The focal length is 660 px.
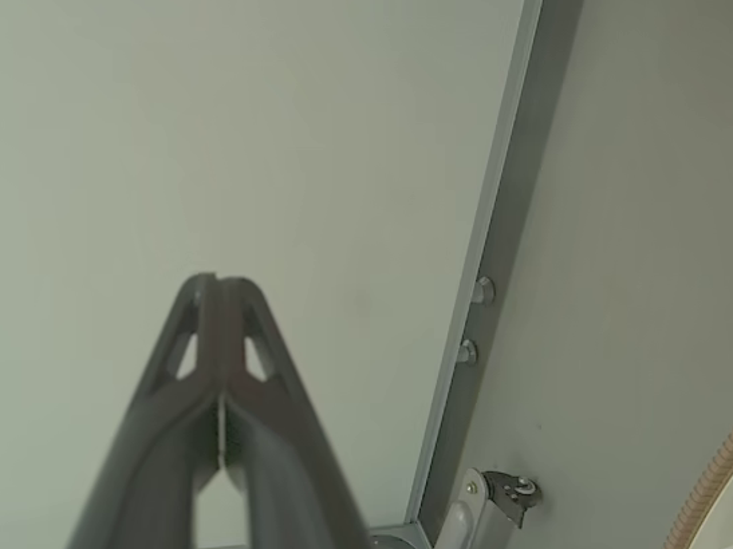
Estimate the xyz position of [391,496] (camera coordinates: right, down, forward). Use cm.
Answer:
(3.3, 32.9, 103.3)

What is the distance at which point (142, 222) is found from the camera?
0.69 metres

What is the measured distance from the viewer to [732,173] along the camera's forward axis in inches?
23.93

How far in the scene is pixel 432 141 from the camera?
2.465ft

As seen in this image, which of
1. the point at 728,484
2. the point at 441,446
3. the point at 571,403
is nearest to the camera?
the point at 728,484

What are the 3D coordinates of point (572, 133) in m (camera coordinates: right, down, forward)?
(0.218, -0.155, 0.784)

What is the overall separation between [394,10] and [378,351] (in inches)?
16.57

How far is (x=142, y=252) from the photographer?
2.308 ft

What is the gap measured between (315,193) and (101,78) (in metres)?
0.26

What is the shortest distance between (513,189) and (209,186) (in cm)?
39.8

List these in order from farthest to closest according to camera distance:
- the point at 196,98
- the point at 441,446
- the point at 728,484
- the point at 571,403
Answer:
1. the point at 441,446
2. the point at 571,403
3. the point at 196,98
4. the point at 728,484

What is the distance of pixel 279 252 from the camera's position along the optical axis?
761 millimetres

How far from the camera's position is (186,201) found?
2.265ft

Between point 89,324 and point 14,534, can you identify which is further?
point 14,534

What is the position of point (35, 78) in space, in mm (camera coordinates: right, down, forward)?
(-313, -189, 574)

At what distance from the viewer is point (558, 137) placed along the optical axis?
2.642 feet

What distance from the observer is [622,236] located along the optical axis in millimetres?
728

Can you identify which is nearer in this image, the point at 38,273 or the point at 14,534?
the point at 38,273

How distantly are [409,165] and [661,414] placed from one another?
1.108 ft

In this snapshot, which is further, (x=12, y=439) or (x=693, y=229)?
(x=12, y=439)

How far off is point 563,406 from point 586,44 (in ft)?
1.31

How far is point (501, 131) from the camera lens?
2.533 feet

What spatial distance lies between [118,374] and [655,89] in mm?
639
